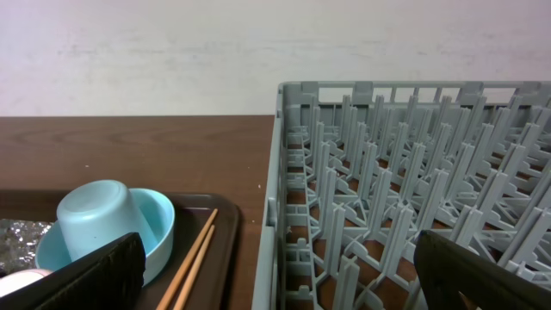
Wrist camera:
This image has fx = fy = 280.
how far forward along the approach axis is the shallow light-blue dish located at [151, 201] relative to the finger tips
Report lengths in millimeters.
188
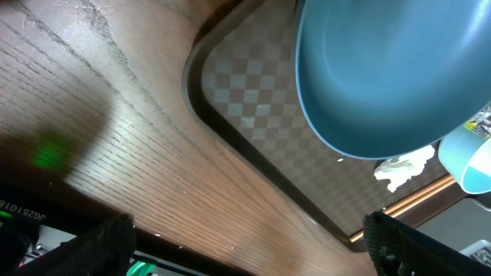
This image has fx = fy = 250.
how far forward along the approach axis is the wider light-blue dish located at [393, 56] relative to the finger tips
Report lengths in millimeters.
157
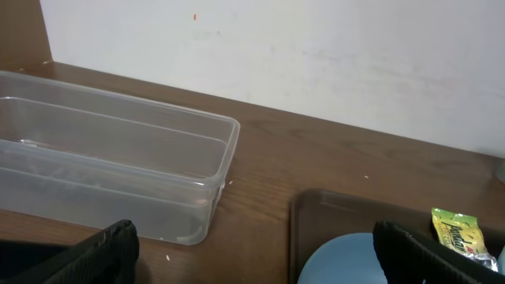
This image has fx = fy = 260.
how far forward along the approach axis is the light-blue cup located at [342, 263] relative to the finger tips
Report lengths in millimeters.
125
